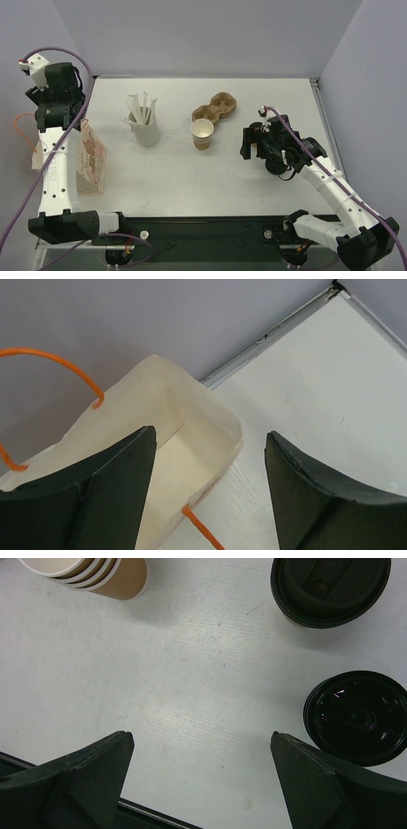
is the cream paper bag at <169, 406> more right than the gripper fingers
No.
